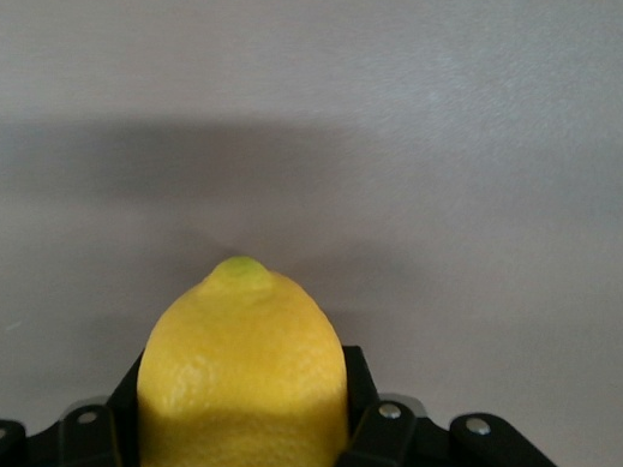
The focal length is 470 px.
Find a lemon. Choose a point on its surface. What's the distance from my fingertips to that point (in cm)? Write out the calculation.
Where the fingertips would meet: pixel (252, 366), depth ≈ 16.4 cm
Lemon: pixel (244, 370), depth ≈ 11.6 cm
Ahead = object depth - fingertip depth = 11.6 - 16.4 = -4.8 cm
Right of the fingertips ≈ 0.1 cm
Down from the fingertips ≈ -1.7 cm
Straight-line distance = √(ahead² + right² + down²) = √((-4.8)² + 0.1² + (-1.7)²) = 5.1 cm
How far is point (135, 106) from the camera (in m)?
0.17
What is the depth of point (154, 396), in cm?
11.8
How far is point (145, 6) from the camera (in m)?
0.17
